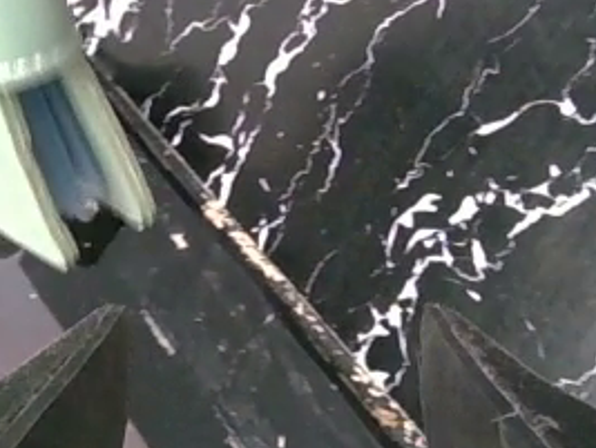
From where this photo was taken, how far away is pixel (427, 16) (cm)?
38.6cm
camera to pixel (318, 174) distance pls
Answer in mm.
421mm
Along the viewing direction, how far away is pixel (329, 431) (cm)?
42.0cm
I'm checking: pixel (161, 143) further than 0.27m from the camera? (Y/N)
Y
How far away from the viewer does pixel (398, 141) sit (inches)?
15.6in
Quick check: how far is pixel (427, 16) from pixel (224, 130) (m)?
0.126m
